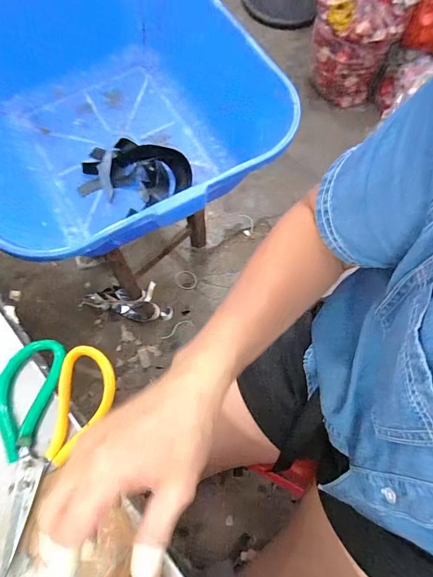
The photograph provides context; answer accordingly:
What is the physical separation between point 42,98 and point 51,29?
126mm

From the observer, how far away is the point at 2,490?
10.68 inches

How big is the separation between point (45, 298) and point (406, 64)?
1504mm

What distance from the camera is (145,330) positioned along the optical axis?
3.447 feet

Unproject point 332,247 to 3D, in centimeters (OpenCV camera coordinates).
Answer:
(9.4, -3.1, 28.0)

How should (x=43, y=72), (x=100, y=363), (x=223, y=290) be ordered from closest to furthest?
(x=100, y=363)
(x=43, y=72)
(x=223, y=290)

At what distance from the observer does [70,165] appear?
2.333 feet

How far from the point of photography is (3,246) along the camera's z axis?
0.451 m

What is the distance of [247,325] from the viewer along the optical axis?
0.776 ft

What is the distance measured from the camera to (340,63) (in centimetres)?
128.7

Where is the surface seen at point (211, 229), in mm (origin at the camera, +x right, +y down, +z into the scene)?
(-18, -193, 1193)

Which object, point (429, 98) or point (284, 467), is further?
point (284, 467)

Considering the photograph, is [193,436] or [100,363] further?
[100,363]

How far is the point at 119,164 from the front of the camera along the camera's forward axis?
0.698m

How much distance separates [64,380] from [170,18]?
0.802 metres

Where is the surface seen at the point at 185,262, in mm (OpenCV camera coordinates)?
(-104, -80, 1154)

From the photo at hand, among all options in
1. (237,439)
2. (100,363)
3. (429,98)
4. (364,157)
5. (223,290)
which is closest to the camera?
(429,98)

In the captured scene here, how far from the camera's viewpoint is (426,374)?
0.171 m

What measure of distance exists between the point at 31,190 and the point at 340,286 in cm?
60.4

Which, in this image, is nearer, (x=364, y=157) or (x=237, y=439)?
(x=364, y=157)

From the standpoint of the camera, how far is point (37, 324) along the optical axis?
3.525 feet

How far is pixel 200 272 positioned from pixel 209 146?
0.476 meters

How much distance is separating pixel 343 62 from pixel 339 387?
1347mm
